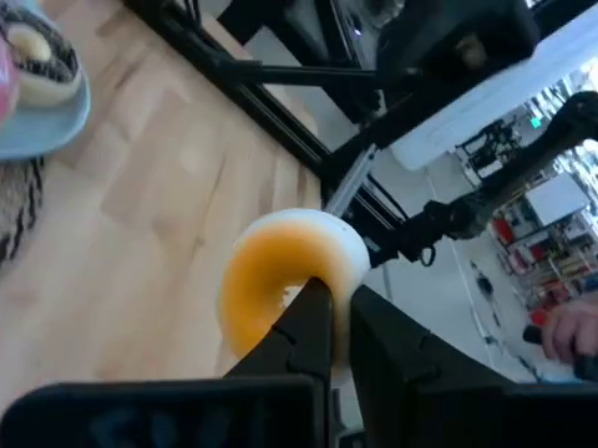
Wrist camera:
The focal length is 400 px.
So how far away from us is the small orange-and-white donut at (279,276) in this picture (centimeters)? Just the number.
11.1

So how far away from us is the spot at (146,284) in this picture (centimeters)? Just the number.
31.9

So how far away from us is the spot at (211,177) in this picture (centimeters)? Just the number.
45.6

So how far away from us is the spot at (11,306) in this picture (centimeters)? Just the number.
23.9

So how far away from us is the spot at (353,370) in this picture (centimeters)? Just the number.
9.1

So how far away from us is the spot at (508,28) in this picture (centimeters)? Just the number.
20.7

